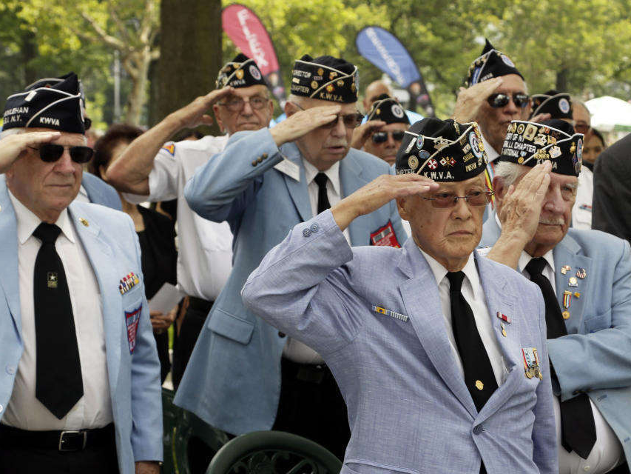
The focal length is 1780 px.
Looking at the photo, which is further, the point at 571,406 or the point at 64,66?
the point at 64,66

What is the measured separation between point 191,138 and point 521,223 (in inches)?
289

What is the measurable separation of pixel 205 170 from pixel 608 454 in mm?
2159

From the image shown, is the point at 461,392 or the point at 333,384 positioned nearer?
the point at 461,392

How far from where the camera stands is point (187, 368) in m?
7.98

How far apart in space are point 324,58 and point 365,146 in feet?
15.3

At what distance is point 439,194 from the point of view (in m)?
5.41

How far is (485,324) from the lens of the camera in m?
5.46

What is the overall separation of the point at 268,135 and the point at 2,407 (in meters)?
2.08

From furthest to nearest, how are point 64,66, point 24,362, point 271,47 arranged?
point 64,66, point 271,47, point 24,362

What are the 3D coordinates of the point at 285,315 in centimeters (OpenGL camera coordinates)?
(-9, -22, -509)

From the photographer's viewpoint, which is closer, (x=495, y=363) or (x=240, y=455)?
(x=495, y=363)

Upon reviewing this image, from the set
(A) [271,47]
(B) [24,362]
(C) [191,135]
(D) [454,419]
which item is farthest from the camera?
(A) [271,47]

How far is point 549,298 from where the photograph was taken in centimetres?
671

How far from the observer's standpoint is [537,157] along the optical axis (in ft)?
22.6

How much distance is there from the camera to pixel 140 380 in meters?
6.81

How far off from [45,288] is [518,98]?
3.66 metres

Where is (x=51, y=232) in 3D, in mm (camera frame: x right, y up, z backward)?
(-949, 17, -6402)

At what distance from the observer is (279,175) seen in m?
7.73

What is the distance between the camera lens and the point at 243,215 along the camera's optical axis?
309 inches

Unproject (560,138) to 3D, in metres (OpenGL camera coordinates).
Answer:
(0.94, 0.38, -6.86)

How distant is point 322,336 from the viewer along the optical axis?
17.0 feet

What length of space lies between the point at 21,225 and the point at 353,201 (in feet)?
5.19
